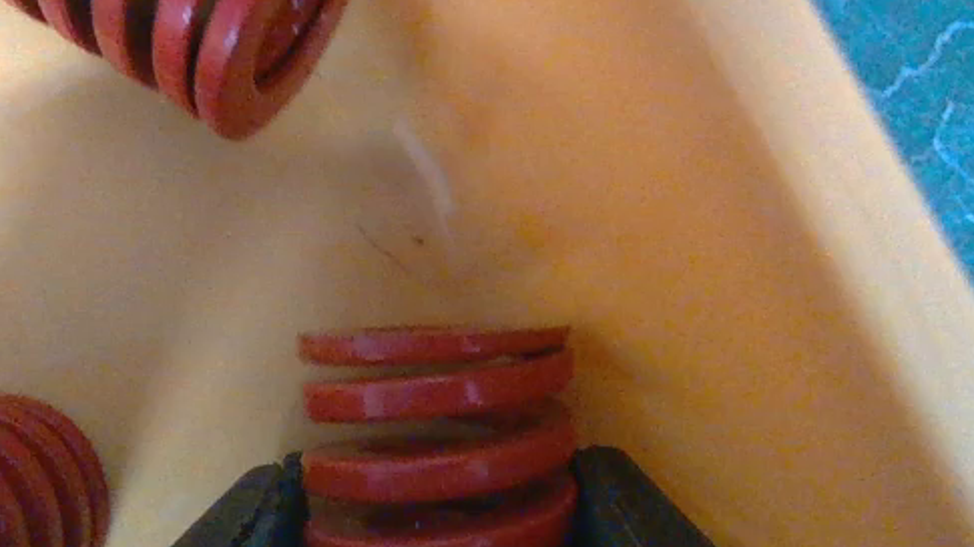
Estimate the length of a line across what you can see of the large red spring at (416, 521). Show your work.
Real size: about 2.7 cm
Opposite edges: (308, 524), (571, 518)
Size in the image = sqrt((571 - 308)^2 + (524 - 518)^2) = 263 px
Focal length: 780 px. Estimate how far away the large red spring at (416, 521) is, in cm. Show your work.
Depth = focal length * real size / size in the image = 780 * 2.7 / 263 = 8.0 cm
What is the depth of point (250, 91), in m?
0.083
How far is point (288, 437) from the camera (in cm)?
9.8
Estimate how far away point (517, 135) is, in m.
0.100
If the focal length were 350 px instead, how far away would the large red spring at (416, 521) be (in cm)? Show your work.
Depth = focal length * real size / size in the image = 350 * 2.7 / 263 = 3.6 cm
